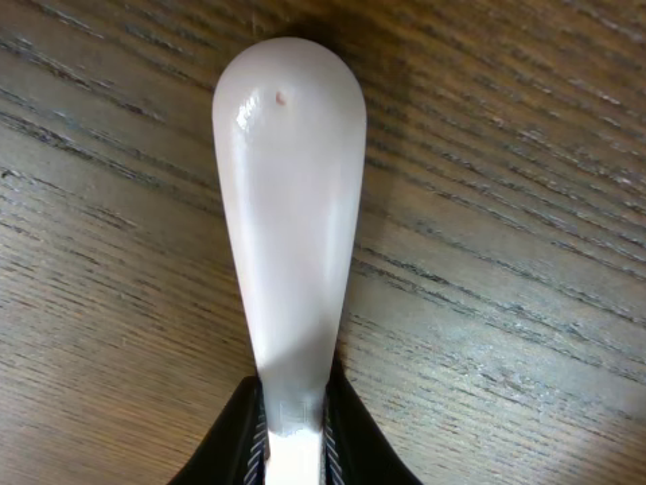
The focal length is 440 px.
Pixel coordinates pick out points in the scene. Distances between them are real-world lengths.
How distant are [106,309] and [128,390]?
0.95 inches

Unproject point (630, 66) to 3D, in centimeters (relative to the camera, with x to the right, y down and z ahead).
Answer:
(4.3, -2.5, 6.3)

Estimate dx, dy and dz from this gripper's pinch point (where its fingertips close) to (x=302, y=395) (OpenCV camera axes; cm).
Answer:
(0.2, -0.1, -0.2)

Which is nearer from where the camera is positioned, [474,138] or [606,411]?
[474,138]

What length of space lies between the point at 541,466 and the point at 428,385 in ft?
0.129

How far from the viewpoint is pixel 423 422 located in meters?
0.101

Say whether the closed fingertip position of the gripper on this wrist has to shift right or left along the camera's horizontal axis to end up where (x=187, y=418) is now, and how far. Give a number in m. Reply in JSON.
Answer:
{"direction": "left", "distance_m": 0.027}

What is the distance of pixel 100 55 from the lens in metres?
0.065

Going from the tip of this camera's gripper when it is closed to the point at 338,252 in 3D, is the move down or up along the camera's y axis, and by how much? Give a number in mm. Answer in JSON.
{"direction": "up", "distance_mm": 32}

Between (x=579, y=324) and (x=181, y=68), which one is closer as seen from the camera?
(x=181, y=68)

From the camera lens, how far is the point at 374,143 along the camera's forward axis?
0.070m

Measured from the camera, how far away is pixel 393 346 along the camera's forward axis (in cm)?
9.0

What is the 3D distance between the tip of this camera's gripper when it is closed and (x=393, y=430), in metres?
0.026

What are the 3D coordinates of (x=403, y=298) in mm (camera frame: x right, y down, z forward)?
(15, 11, 84)

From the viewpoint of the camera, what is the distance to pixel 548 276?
0.081m

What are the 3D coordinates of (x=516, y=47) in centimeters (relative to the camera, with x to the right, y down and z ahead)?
(2.7, -2.7, 6.3)

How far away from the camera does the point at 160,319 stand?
3.53 inches

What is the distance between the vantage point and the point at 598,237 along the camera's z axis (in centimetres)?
7.7

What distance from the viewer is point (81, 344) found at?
0.094 meters

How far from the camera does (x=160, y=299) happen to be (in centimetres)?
8.7

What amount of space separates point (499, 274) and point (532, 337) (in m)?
0.017

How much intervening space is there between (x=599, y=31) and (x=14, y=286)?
112mm

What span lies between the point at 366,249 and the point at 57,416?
0.092 m

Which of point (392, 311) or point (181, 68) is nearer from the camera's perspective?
point (181, 68)

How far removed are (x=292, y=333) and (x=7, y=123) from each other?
62 mm
